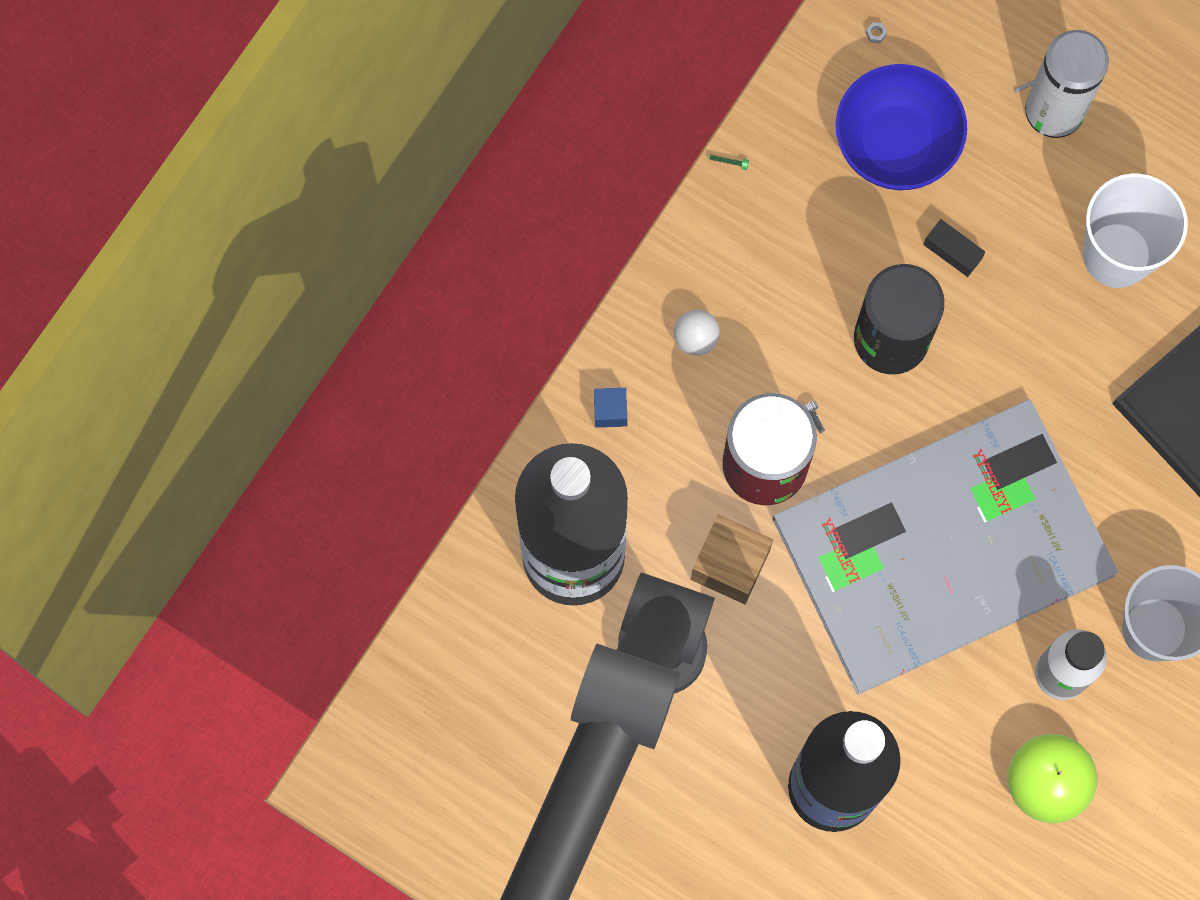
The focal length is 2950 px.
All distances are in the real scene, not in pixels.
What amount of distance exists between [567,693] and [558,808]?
45.2cm

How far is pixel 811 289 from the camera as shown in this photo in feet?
8.453

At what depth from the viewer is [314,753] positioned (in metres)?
2.485

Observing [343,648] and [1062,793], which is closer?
[1062,793]

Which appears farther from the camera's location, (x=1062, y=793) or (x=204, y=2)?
(x=204, y=2)

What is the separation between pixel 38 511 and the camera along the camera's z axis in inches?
100.67

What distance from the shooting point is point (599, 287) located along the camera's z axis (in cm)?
326.1

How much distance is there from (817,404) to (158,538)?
787mm

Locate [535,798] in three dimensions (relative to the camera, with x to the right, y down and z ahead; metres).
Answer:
(-0.054, 0.293, 2.476)

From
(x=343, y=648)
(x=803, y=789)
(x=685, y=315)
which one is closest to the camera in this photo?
(x=803, y=789)

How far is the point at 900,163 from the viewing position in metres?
2.598

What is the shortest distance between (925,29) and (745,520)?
477mm

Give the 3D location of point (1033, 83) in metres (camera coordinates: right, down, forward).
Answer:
(0.378, -0.319, 2.569)

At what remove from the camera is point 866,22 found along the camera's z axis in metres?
2.632

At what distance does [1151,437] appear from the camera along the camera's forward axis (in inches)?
99.57

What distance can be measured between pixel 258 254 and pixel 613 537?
589 mm

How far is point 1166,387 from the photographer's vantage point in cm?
255.4
